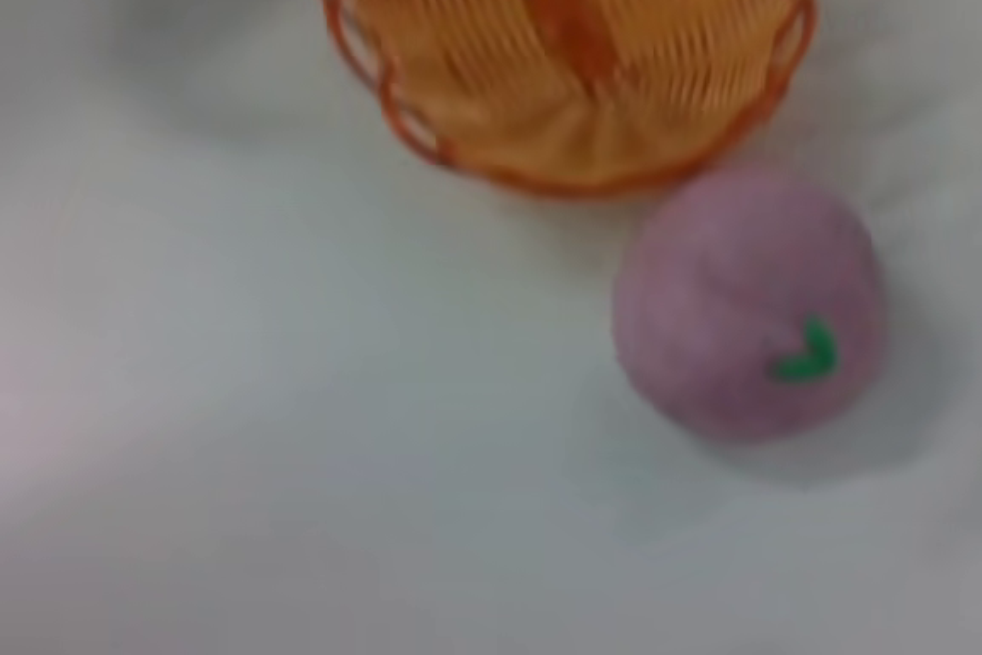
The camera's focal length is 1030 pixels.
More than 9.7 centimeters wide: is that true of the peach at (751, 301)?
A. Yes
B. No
B. No

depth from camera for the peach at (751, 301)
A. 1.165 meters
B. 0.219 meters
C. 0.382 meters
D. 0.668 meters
B. 0.219 meters

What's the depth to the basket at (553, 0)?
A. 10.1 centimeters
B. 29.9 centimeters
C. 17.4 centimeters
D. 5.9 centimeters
B. 29.9 centimeters

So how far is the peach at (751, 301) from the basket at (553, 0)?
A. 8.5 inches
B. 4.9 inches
B. 4.9 inches

